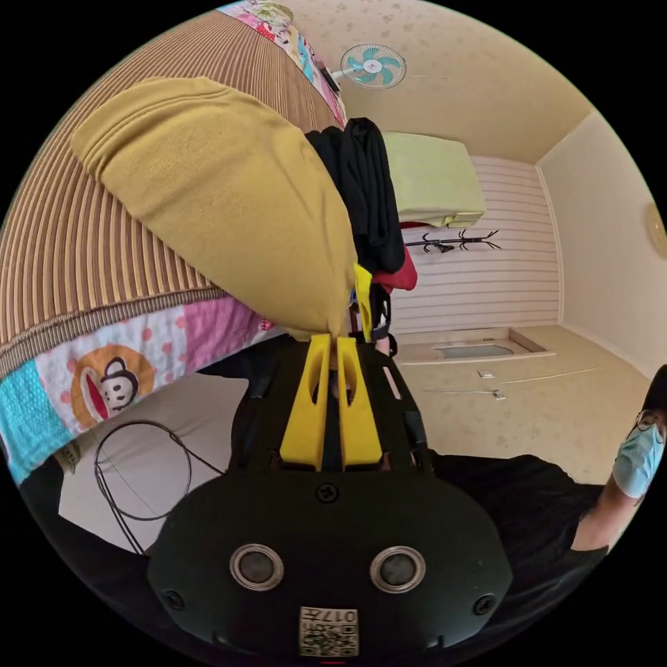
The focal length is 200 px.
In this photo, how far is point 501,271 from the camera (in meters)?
1.90

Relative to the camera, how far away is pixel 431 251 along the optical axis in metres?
2.02

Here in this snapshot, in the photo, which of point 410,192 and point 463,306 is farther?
point 463,306

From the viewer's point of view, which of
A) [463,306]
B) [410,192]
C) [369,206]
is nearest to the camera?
[369,206]

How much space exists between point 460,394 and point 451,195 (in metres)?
1.97

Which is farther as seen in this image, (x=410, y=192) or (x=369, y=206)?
(x=410, y=192)

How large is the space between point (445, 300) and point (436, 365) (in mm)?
1048

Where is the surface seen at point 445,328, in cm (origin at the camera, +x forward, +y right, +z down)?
(236.4, 144.7, -16.7)

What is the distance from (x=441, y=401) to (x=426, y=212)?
72.85 inches

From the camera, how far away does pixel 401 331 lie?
2552 millimetres

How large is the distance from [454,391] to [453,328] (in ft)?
4.57

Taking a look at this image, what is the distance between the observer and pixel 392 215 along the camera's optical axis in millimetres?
443

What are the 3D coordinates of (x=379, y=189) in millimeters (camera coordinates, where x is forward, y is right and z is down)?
(389, 107, -376)

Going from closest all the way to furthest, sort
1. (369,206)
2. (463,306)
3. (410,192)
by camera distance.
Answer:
(369,206) → (410,192) → (463,306)

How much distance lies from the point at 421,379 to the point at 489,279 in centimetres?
176.1

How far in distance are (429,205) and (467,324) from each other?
62.06 inches

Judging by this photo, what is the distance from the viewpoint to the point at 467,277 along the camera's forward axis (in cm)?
205.0

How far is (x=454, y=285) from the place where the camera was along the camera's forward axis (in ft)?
6.98

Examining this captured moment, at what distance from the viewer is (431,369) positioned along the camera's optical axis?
1.59m

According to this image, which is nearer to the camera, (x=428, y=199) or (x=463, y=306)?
(x=428, y=199)

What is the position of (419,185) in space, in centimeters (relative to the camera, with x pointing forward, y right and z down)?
(150.1, 84.4, -159.1)

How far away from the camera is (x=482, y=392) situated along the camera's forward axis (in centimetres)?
114.4

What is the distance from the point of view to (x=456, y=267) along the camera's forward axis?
6.692 feet
